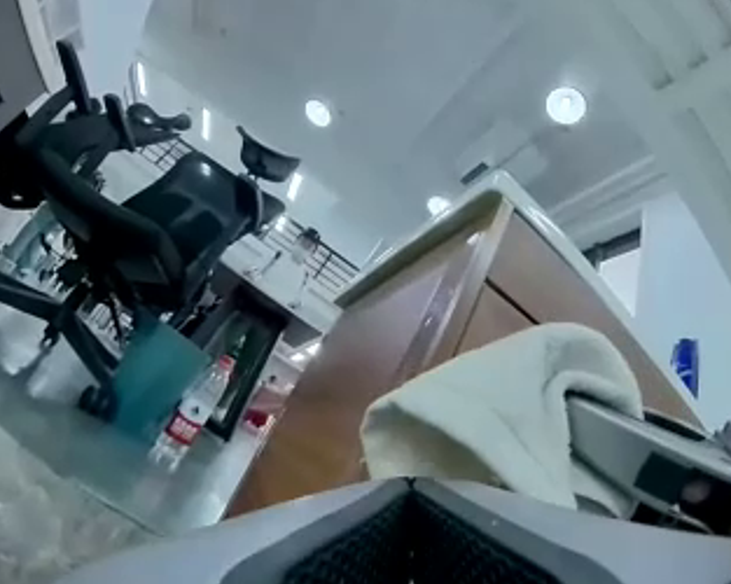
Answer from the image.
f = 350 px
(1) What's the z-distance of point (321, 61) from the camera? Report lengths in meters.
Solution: 5.961 meters
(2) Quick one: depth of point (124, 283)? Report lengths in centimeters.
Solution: 103.5 centimeters
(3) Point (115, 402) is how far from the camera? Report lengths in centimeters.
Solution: 83.3 centimeters
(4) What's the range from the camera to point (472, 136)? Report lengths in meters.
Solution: 5.762 meters
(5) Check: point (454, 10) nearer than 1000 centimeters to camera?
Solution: yep
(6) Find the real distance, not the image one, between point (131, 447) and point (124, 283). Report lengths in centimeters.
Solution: 51.8 centimeters
